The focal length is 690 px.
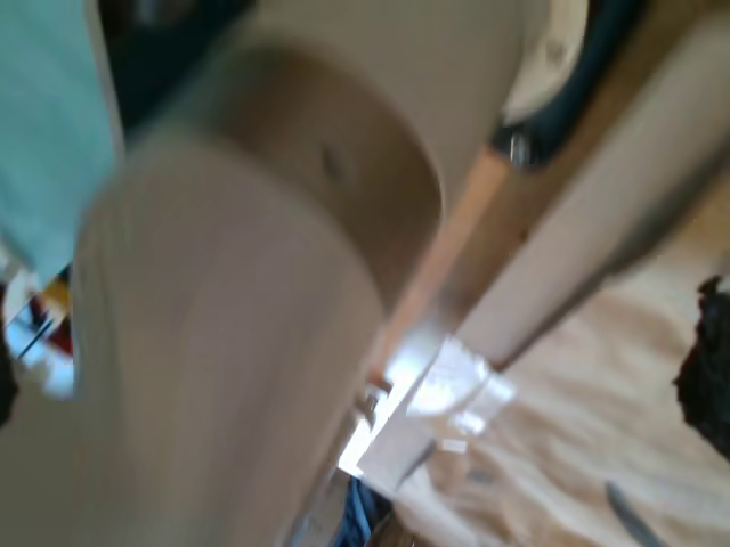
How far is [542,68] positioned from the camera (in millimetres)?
282

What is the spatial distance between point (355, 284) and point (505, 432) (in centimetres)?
29.3

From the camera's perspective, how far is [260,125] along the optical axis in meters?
0.182

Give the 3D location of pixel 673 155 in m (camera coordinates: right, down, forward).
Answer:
(0.102, -0.040, 0.229)

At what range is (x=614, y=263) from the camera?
275 millimetres

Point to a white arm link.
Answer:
(229, 343)

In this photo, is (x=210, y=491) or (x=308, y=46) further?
(x=308, y=46)

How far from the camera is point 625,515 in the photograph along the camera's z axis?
0.448 meters

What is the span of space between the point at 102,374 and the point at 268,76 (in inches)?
3.59

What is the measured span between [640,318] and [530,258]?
5.2 cm

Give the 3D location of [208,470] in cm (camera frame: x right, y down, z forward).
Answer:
(-3.2, 4.0, 14.4)

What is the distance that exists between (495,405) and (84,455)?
310 mm

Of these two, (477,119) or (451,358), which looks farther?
(451,358)

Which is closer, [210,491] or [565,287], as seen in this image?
[210,491]

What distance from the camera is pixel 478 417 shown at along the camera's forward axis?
1.456 feet

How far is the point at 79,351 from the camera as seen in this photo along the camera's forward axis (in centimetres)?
18.0

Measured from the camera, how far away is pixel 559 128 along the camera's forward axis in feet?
1.047

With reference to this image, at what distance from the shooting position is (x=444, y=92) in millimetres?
210
